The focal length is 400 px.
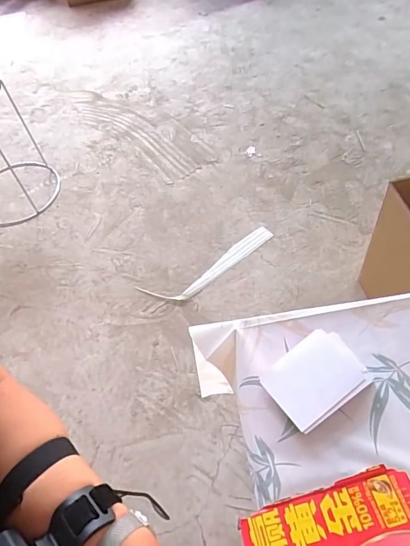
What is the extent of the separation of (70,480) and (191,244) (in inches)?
43.80

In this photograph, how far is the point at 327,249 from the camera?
52.54 inches

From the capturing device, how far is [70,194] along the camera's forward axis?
5.170 feet

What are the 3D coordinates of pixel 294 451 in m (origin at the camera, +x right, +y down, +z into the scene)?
(0.110, 0.219, 0.491)

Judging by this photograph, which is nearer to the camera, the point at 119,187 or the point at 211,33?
the point at 119,187

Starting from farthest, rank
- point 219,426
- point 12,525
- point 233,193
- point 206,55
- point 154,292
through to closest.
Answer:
point 206,55, point 233,193, point 154,292, point 219,426, point 12,525

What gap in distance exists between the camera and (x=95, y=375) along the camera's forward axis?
3.734 feet

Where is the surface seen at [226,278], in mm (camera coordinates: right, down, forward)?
(68, 19, 1288)

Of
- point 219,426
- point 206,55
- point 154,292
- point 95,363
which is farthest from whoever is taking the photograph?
point 206,55

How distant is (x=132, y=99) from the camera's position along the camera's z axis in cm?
187.8

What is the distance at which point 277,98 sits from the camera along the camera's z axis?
1797 millimetres

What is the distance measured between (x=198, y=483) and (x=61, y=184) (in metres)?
1.209

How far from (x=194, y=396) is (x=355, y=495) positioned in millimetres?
653

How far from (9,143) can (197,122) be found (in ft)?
2.781

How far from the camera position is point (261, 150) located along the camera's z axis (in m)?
1.648

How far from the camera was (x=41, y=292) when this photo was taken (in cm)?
132.7

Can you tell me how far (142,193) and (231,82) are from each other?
910 mm

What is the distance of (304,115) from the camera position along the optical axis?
1.740 meters

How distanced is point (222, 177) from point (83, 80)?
41.15 inches

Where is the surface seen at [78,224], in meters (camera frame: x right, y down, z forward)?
(-0.473, -0.182, 1.499)

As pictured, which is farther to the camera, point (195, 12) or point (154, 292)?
point (195, 12)

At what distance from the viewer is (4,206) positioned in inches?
62.24

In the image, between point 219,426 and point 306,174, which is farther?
point 306,174
